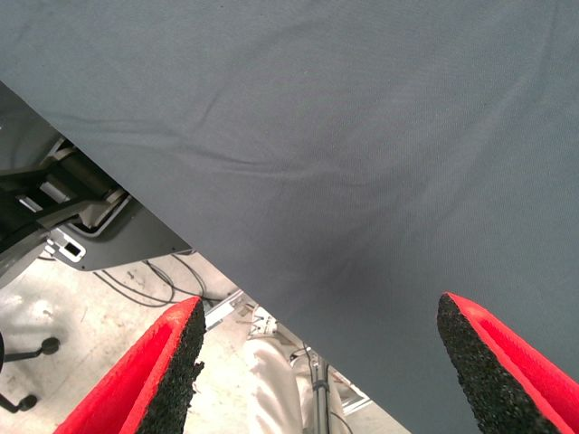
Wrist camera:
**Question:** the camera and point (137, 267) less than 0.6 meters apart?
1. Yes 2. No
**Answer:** 2

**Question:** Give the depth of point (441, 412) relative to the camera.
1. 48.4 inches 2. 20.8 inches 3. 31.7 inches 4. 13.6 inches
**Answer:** 4

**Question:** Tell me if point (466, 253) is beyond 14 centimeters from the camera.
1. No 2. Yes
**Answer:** 2

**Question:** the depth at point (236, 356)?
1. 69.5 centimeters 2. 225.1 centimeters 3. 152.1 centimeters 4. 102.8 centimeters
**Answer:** 3

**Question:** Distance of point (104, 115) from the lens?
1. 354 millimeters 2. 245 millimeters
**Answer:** 2

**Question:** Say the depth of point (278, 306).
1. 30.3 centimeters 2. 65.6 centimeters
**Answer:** 1

